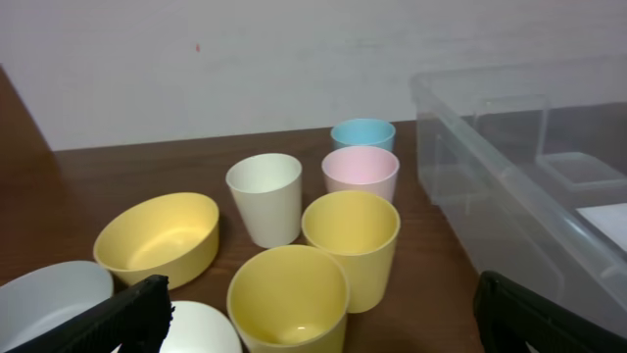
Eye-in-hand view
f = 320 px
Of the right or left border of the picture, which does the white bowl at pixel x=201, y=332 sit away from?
right

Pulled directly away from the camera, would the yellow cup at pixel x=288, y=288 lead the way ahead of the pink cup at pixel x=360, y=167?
no

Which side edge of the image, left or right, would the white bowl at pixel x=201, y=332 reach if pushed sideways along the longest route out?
right

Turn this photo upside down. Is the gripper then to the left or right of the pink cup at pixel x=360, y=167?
right

